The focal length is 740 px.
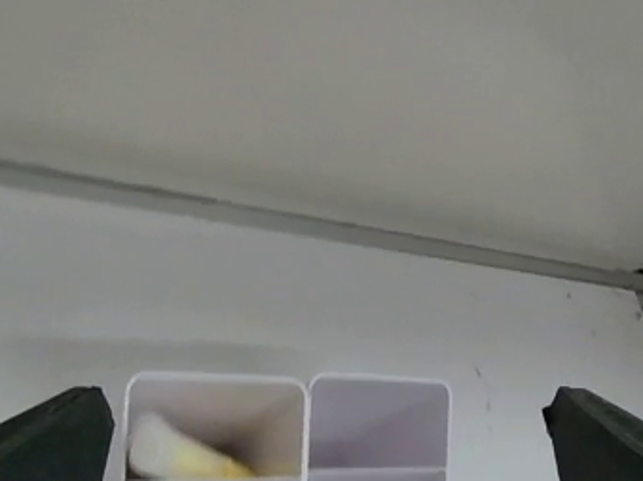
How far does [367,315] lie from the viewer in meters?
0.621

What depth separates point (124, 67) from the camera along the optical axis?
504 millimetres

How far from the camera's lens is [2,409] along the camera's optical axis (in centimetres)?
44.9

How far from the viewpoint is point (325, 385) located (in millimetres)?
407

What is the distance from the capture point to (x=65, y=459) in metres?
0.127

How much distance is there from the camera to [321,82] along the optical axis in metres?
0.536

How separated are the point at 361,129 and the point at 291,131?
54 millimetres

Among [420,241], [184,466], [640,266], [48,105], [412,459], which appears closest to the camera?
[184,466]

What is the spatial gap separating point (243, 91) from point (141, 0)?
9.8 centimetres

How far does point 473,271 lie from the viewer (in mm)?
714

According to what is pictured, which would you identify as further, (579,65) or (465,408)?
(465,408)

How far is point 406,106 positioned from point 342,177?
3.63 inches

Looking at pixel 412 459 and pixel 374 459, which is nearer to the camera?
pixel 412 459

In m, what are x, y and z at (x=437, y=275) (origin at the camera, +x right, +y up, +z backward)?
(0.108, -0.033, -0.688)

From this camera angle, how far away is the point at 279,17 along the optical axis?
48.5cm

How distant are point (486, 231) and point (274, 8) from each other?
35.0cm

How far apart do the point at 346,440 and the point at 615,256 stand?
47.3 cm

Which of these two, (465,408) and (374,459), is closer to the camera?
(374,459)

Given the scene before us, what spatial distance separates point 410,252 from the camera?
0.691m

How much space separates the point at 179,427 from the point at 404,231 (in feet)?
1.199

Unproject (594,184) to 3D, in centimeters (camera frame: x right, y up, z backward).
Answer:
(25.6, 5.2, -69.1)

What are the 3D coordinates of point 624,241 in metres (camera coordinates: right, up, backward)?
(0.328, -0.001, -0.789)

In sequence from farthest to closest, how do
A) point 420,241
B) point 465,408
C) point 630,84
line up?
point 420,241
point 465,408
point 630,84
